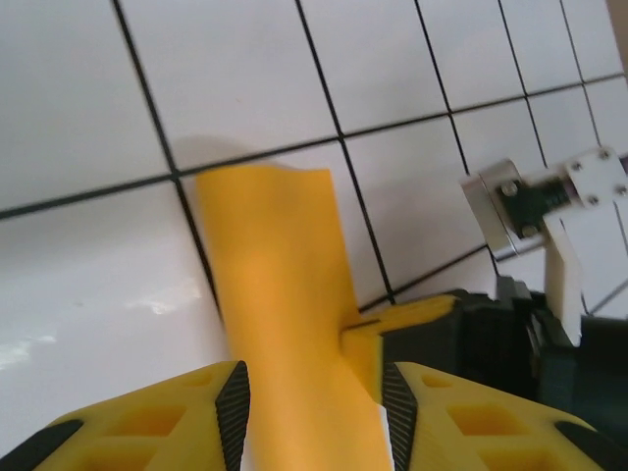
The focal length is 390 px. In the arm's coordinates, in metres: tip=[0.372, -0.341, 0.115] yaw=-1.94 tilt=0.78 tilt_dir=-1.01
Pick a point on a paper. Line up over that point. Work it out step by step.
Paper: pixel (270, 255)
Going straight down, the gripper lands at: (204, 336)
Error right in the image ≈ 0.029 m
Error up in the image ≈ 0.039 m
Image right, in the arm's axes = (cos(yaw), sin(yaw)) = (cos(-1.94), sin(-1.94)) = (-0.361, -0.933)
Image up, in the arm's axes = (-sin(yaw), cos(yaw)) = (0.933, -0.361)
Move = error right · image right + error up · image up = 0.029 · (-0.361, -0.933) + 0.039 · (0.933, -0.361) = (0.026, -0.041) m
New position = tip + move = (0.372, -0.341) + (0.026, -0.041) = (0.398, -0.382) m
Distance to move = √(0.026² + (-0.041)²) = 0.049 m
Already lined up (within 0.02 m)? 0.049 ≥ 0.02, so no
